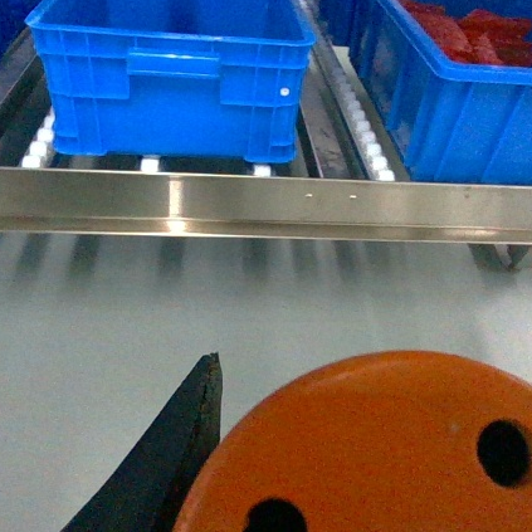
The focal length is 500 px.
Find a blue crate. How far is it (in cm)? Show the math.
Location: (172, 53)
Endpoints: (37, 47), (307, 59)
Apparent span = sqrt((307 - 37)^2 + (59 - 47)^2) = 270 px
Real span: about 30.0 cm
Distance = focal length * real span / apparent span = 500 * 30.0 / 270 = 55.6 cm
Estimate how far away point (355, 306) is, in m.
0.940
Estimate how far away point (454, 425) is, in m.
0.070
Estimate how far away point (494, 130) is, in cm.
64.2
